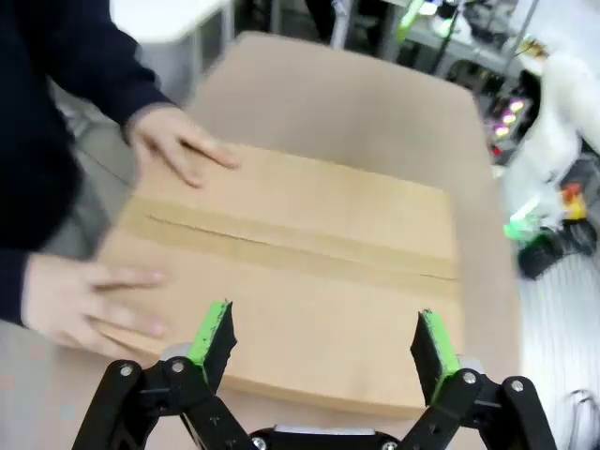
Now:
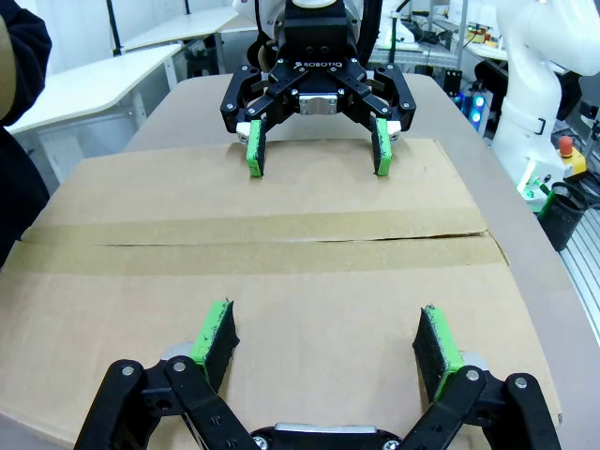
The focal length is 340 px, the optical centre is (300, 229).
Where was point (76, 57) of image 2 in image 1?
out of view
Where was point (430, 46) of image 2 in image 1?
[484, 44]
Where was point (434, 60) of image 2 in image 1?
[483, 59]
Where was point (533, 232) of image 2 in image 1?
[505, 269]
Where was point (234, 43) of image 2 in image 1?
out of view
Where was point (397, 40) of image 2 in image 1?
[454, 31]
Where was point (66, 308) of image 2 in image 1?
[177, 275]
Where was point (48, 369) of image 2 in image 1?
[167, 318]
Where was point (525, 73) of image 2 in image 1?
[551, 129]
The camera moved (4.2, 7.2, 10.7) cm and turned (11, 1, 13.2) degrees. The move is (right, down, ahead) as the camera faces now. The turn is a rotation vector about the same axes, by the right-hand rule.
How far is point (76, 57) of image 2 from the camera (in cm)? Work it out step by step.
Match in image 1: out of view, so can't triangulate
Depth ≈ 132.7 cm
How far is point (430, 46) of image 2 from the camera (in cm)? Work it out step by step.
Match in image 1: (484, 44)
Lens distortion: too large to triangulate
Depth ≈ 140.0 cm
